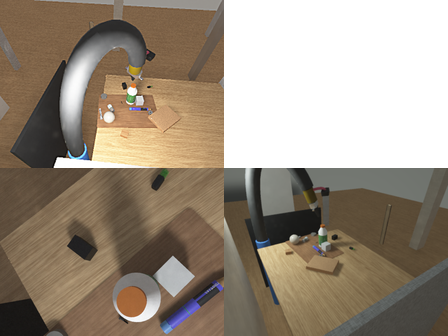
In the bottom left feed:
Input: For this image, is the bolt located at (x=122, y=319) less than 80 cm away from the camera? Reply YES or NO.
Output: YES
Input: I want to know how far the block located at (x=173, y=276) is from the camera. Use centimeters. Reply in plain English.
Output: 29.2 cm or so.
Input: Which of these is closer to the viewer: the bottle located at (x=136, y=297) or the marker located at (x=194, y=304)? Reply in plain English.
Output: The bottle is nearer the lens.
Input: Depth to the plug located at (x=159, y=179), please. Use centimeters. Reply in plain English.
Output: The plug located at (x=159, y=179) sits about 34.8 cm away.
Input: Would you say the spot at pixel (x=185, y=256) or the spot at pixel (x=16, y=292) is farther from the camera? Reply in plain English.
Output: Farther: the spot at pixel (x=16, y=292)
